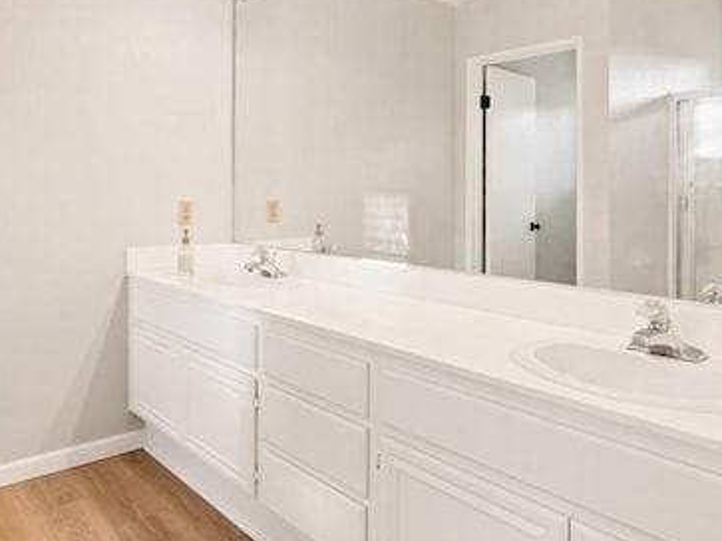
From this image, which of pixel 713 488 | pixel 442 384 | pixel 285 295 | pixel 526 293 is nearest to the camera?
pixel 713 488

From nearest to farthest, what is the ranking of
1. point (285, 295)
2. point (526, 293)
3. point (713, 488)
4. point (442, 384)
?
point (713, 488), point (442, 384), point (526, 293), point (285, 295)

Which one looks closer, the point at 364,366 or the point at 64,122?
the point at 364,366

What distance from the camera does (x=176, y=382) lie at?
2.33 metres

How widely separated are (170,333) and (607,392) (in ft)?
5.49

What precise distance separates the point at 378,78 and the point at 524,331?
1104mm

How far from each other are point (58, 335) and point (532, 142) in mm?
1975

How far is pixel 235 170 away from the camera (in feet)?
9.64

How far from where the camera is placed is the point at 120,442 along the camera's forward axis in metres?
2.68

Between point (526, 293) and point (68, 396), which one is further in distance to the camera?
point (68, 396)

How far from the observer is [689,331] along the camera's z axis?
1.53m

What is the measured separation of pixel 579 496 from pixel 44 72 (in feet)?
7.62

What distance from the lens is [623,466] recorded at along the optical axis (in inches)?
43.4

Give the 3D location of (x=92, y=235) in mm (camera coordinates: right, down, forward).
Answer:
(-1149, -148, 2497)

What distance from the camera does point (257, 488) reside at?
6.36ft

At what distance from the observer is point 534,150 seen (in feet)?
5.84

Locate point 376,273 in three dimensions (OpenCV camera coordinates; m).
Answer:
(0.05, 0.01, 2.27)

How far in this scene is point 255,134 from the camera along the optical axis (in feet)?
9.25

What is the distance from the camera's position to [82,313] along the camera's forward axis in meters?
2.51

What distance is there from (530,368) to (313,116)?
165 centimetres

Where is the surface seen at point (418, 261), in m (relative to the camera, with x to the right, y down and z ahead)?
(0.19, -0.04, 2.14)

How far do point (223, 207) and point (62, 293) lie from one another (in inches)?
33.5

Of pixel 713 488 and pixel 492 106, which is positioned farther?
pixel 492 106
